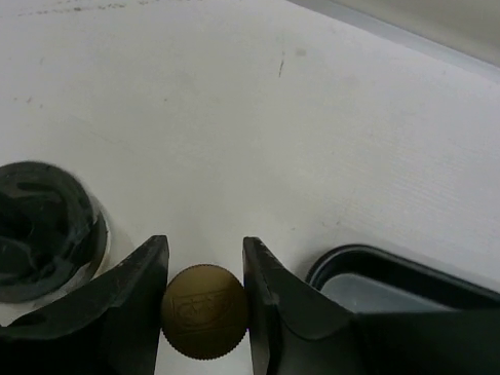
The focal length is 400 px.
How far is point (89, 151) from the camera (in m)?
0.29
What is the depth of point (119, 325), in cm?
8.0
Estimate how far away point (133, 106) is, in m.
0.31
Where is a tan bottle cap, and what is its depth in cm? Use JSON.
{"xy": [205, 301], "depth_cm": 12.4}
